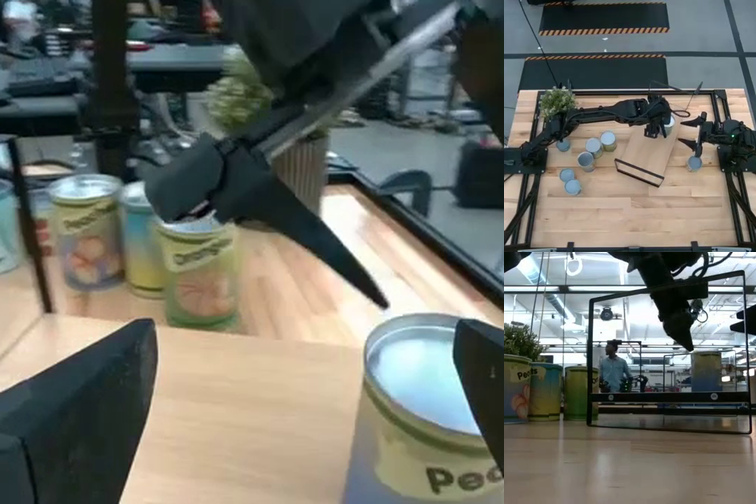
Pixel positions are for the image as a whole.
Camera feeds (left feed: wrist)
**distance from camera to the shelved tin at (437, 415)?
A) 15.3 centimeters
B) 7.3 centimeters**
A)

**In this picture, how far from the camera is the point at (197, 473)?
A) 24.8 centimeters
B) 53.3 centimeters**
A)

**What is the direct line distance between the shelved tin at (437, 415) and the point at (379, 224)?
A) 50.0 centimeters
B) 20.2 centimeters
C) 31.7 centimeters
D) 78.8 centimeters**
A)

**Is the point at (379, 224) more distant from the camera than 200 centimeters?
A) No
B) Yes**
A)

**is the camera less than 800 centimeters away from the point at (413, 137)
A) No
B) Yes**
B)

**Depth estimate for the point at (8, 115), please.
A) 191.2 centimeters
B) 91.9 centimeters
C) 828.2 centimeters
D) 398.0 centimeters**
B)

